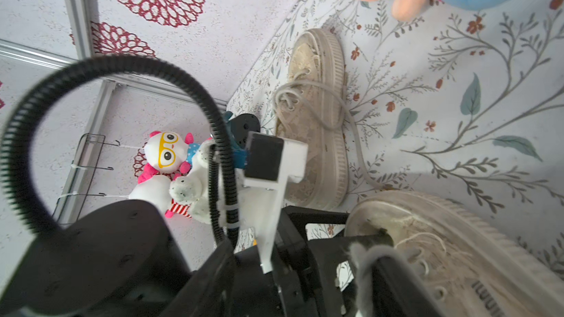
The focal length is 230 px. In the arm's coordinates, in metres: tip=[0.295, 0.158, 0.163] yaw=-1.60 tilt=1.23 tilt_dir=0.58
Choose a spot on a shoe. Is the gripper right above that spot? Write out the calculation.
Shoe: at (500, 295)
Going straight down, the gripper lands at: (301, 257)
Error right in the image ≈ 0.023 m
Error up in the image ≈ -0.018 m
Image right, in the arm's axes = (cos(yaw), sin(yaw)) = (cos(-1.60), sin(-1.60)) = (-0.029, -1.000)
Image up, in the arm's axes = (-sin(yaw), cos(yaw)) = (1.000, -0.029)
Move = error right · image right + error up · image up = 0.023 · (-0.029, -1.000) + (-0.018) · (1.000, -0.029) = (-0.019, -0.022) m
Goal = tip + move = (0.295, 0.158) + (-0.019, -0.022) = (0.276, 0.136) m
Distance to move = √((-0.019)² + (-0.022)²) = 0.029 m
Lined up (within 0.02 m)? 0.029 ≥ 0.02, so no
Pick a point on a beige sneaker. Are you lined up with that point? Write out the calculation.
Beige sneaker: at (308, 110)
Going straight down, the gripper lands at: (301, 257)
Error right in the image ≈ -0.118 m (as if seen from straight overhead; perspective puts the point's pixel right of the landing spot)
Error up in the image ≈ 0.140 m
Image right, in the arm's axes = (cos(yaw), sin(yaw)) = (cos(-1.60), sin(-1.60)) = (-0.029, -1.000)
Image up, in the arm's axes = (-sin(yaw), cos(yaw)) = (1.000, -0.029)
Move = error right · image right + error up · image up = -0.118 · (-0.029, -1.000) + 0.140 · (1.000, -0.029) = (0.143, 0.114) m
Goal = tip + move = (0.295, 0.158) + (0.143, 0.114) = (0.438, 0.272) m
Distance to move = √(0.143² + 0.114²) = 0.183 m
Lined up (within 0.02 m)? 0.183 ≥ 0.02, so no
